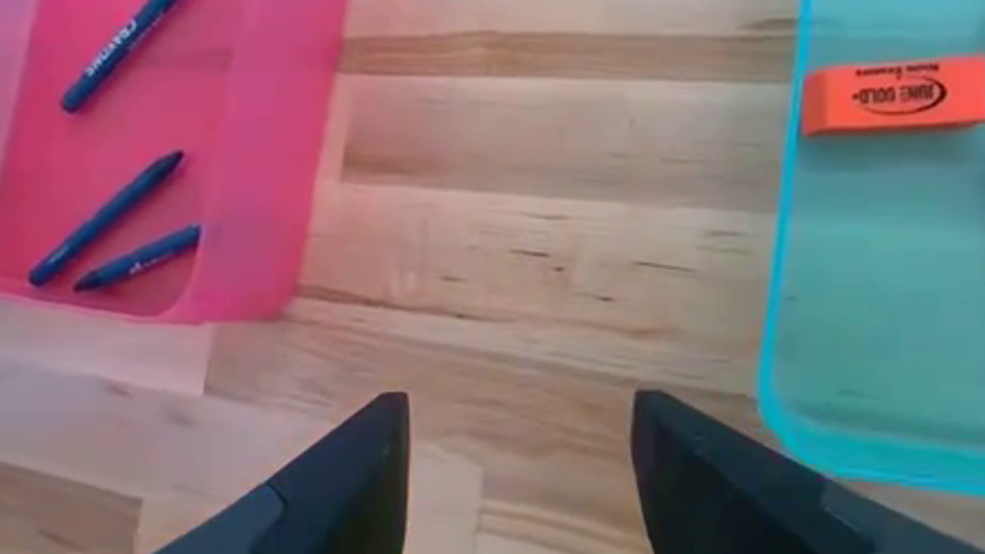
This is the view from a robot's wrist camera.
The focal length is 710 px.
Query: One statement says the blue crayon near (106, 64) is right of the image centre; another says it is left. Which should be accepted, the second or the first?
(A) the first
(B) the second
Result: B
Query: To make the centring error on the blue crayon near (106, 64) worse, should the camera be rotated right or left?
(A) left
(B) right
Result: B
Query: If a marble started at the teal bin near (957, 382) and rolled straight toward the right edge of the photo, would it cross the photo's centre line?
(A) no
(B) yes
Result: A
